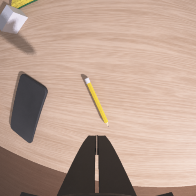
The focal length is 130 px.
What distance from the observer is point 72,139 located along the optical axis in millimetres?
262

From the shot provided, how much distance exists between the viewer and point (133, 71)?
0.206 m

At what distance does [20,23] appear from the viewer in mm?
215

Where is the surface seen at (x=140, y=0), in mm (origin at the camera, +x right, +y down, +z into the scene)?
(74, -165, 173)

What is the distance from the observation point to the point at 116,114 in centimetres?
23.0

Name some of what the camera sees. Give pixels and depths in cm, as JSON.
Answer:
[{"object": "pencil", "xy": [96, 101], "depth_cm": 22.4}, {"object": "block", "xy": [11, 19], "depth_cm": 18.7}, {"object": "phone", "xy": [28, 107], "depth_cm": 25.8}]

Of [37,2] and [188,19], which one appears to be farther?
[37,2]

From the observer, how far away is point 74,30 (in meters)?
0.209

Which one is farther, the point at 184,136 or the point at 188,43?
the point at 184,136

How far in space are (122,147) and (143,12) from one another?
0.249 m

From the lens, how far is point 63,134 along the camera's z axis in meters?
0.264

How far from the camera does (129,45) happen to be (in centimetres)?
19.7

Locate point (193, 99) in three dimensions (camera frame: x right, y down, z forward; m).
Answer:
(0.171, 0.003, 0.193)

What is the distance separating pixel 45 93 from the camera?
0.790 ft

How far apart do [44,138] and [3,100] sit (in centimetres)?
14.9

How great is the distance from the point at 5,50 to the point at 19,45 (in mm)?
54

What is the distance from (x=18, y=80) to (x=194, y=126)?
377 mm
